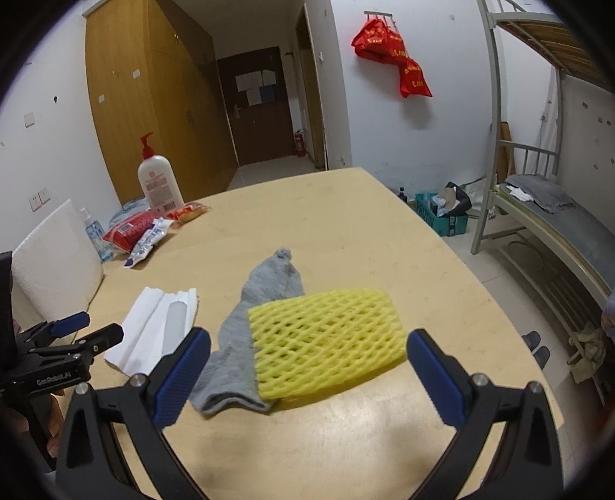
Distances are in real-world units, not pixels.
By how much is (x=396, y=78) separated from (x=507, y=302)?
155.1 centimetres

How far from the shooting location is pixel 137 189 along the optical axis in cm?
144.8

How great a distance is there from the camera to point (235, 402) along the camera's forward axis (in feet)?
0.491

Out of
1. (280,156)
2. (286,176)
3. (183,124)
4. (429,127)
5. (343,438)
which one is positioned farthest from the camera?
(280,156)

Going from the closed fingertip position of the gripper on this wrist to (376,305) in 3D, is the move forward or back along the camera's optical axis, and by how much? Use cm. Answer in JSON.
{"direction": "forward", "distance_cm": 4.1}

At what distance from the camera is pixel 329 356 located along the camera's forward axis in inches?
5.84

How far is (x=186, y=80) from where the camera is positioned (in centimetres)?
161.0

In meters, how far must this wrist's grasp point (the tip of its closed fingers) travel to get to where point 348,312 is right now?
0.046

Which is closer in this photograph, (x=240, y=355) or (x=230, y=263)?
(x=240, y=355)

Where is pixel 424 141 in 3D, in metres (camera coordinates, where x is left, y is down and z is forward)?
(-0.865, -0.893, 1.434)

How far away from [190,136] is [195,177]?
42.3cm

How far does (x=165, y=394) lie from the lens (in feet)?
0.205

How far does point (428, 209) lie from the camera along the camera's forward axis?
1535mm

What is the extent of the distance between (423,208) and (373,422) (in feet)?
5.800

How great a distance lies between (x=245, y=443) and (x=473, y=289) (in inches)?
9.69

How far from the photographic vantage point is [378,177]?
1.594 metres

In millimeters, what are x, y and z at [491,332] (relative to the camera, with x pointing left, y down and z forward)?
(-164, 63, 157)

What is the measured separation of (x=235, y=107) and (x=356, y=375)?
423.9cm

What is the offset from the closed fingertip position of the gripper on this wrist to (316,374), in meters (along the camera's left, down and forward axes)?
(-0.005, 0.037, 0.013)

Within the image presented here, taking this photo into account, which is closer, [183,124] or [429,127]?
[429,127]

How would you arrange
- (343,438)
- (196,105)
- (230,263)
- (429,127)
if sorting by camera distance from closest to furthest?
(343,438) → (230,263) → (429,127) → (196,105)

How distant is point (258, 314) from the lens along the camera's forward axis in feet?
0.549

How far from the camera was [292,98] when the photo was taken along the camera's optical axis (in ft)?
10.649

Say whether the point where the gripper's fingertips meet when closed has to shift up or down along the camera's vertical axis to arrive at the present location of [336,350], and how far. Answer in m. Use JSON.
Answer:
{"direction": "down", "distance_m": 0.023}

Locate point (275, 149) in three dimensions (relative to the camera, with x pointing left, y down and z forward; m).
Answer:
(0.573, -1.957, 3.766)

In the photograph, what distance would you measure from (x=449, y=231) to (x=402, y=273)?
155.9 centimetres

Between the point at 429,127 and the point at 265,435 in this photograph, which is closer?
the point at 265,435
